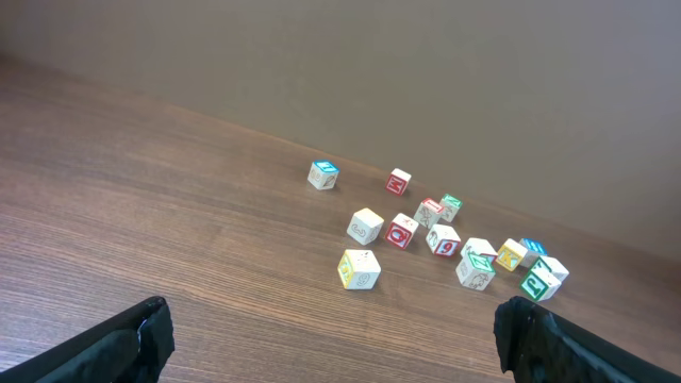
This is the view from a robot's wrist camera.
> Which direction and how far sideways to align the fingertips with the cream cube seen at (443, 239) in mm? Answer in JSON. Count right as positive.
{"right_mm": 130}
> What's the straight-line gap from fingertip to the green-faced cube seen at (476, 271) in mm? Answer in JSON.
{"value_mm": 354}
